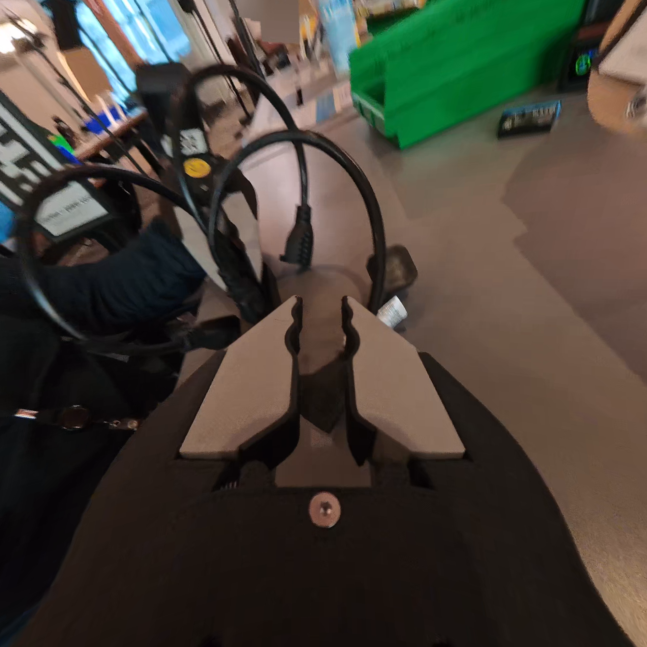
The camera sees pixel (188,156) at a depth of 28.8 centimeters.
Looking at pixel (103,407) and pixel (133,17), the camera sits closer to pixel (103,407).
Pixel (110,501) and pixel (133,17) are 700.6 centimeters apart.
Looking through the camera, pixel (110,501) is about 5.4 centimeters away.
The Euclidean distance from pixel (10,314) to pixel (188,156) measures 32.1 centimeters.
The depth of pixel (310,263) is 31.5 centimeters.
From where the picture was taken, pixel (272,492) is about 5.2 centimeters away.
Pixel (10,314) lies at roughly 35.5 centimeters from the camera.
